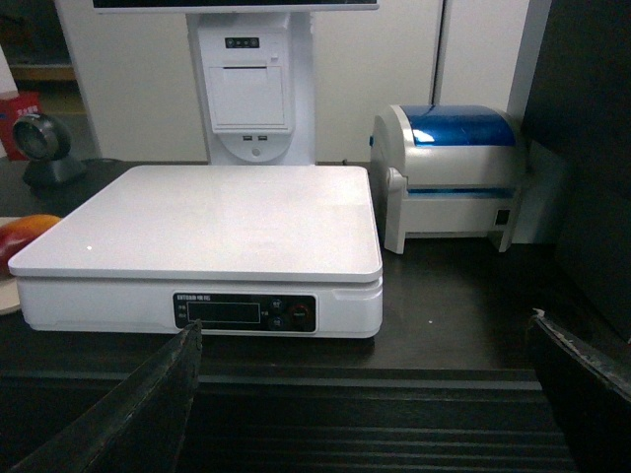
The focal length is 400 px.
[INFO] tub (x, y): No tub in this image.
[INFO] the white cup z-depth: Not in this picture.
